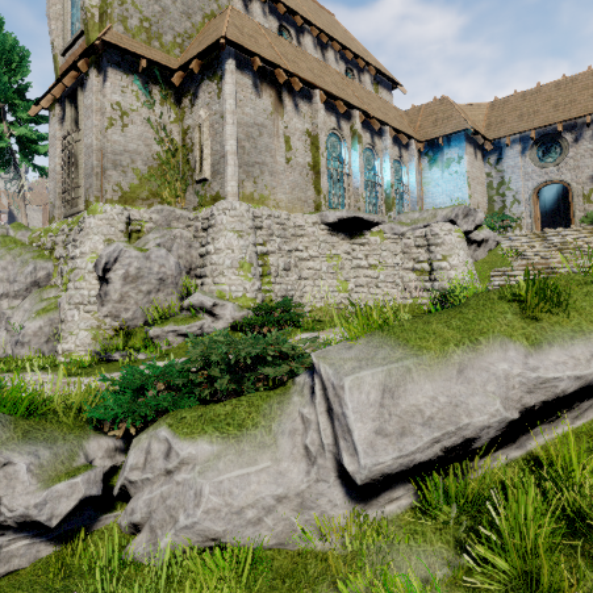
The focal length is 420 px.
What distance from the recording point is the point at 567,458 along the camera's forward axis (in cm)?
521

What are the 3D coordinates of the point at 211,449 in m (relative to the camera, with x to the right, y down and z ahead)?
(-1.11, 1.96, 5.60)

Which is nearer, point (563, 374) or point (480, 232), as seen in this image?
point (563, 374)

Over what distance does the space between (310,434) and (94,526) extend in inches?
131

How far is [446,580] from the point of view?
15.8ft

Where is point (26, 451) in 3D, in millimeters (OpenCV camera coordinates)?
(-3273, 1861, 5204)

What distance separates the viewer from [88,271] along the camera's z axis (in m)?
13.1

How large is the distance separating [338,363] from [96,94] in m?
14.6

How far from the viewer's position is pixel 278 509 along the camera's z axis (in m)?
5.45

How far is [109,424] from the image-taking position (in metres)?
6.48

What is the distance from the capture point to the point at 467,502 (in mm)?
5471

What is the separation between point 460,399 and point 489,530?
60.0 inches

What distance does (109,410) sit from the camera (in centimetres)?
636

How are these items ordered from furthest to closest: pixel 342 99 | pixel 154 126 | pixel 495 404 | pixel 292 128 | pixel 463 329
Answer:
pixel 342 99 → pixel 292 128 → pixel 154 126 → pixel 463 329 → pixel 495 404

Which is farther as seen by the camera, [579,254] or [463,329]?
[579,254]

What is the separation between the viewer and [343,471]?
534cm

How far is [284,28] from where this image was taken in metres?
21.6

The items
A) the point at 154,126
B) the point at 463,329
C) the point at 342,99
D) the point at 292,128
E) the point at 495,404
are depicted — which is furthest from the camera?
the point at 342,99

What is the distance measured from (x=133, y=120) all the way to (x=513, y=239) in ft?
60.8

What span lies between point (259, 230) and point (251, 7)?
41.8 ft

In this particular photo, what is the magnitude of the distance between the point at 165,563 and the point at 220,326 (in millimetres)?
7409

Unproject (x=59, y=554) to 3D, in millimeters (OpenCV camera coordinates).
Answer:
(-2967, 3202, 5467)
